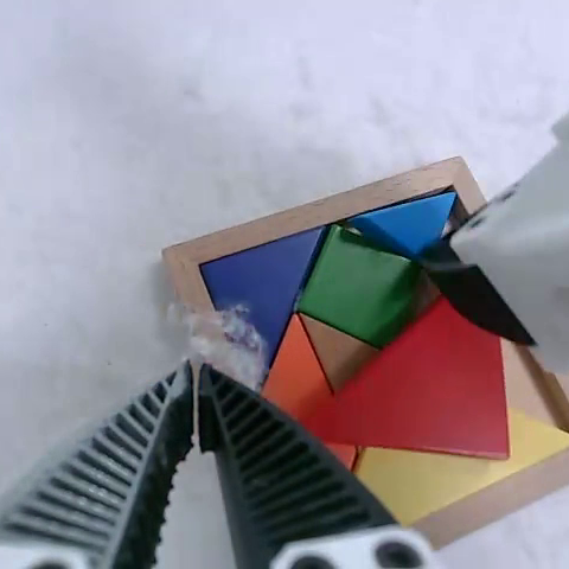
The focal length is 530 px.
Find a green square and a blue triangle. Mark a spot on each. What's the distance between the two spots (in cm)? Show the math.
Green square: at (359, 291), depth ≈ 18.2 cm
Blue triangle: at (404, 228), depth ≈ 19.1 cm
Gap in the image plane ≈ 2.9 cm
Depth gap = 19.1 - 18.2 = 0.9 cm
Total distance = sqrt(gap in the image plane^2 + depth gap^2) = sqrt(2.9^2 + 0.9^2) = 3.0 cm
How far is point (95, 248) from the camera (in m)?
0.19
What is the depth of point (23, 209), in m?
0.19
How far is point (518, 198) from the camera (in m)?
0.12
